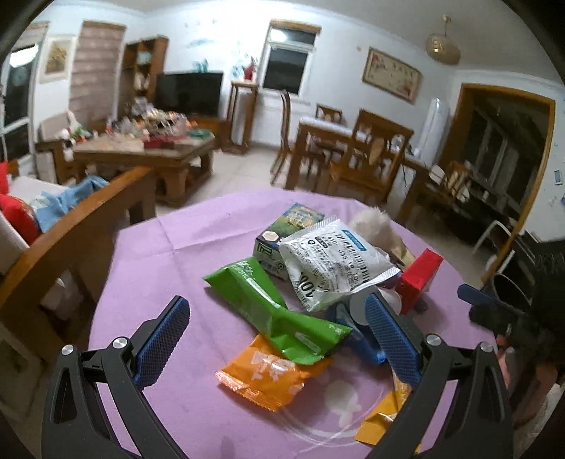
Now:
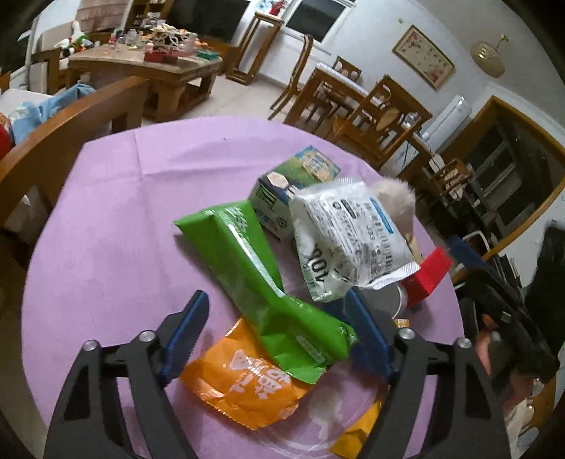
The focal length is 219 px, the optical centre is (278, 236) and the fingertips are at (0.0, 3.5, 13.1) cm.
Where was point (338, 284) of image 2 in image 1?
[322, 295]
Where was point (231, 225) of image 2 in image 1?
[241, 272]
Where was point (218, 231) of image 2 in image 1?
[233, 277]
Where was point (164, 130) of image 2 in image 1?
[182, 215]
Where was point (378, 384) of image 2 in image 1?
[390, 378]
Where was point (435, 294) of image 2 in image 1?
[438, 292]
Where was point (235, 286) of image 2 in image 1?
[251, 312]
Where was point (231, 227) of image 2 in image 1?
[241, 273]
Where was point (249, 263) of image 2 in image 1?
[255, 292]
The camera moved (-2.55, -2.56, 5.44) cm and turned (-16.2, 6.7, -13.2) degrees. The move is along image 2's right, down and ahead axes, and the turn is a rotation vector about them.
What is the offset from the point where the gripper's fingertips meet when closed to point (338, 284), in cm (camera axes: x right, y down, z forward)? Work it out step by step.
In image 1: (322, 295)
Lens distortion: small
Corrected for the turn = (322, 295) rotated by (16.2, -6.7, 13.2) degrees = (288, 237)
Disparity in x = 288 - 338 = -50 px
Pixels from centre = 288 - 278 = 10 px
Depth = (focal length * move right - pixels from centre * move ahead) / disparity = (219 * (-2.55) - 10 * 5.44) / (-50) = (-558.45 - 54.4) / (-50) = -612.85 / (-50) = 12.3 cm
Right of the camera: about 3.5 cm
Down from the camera: about 2.8 cm
Offset = (right, down, depth) - fingertips = (3.5, 2.8, 12.3) - (0.0, 3.5, 13.1) = (3.5, -0.7, -0.8) cm
Would the fingertips close on that exact spot? maybe
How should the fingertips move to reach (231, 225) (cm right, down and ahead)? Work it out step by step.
In image 1: (241, 272)
Lens distortion: small
Corrected for the turn = (241, 272) rotated by (16.2, -6.7, 13.2) degrees = (214, 198)
Disparity in y = 198 - 225 = -27 px
Pixels from centre = 198 - 236 = -38 px
Depth = (focal length * move down - pixels from centre * move ahead) / disparity = (219 * (-2.56) - (-38) * 5.44) / (-27) = (-560.64 - (-206.72)) / (-27) = -353.92 / (-27) = 13.1 cm
Right of the camera = (x - centre x) * depth / focal length = (231 - 278) * 13.1 / 219 = -2.8 cm
Down from the camera = (y - centre y) * depth / focal length = (225 - 236) * 13.1 / 219 = -0.7 cm
Offset = (right, down, depth) - fingertips = (-2.8, -0.7, 13.1) - (0.0, 3.5, 13.1) = (-2.8, -4.2, 0.0) cm
Would the fingertips close on that exact spot? no
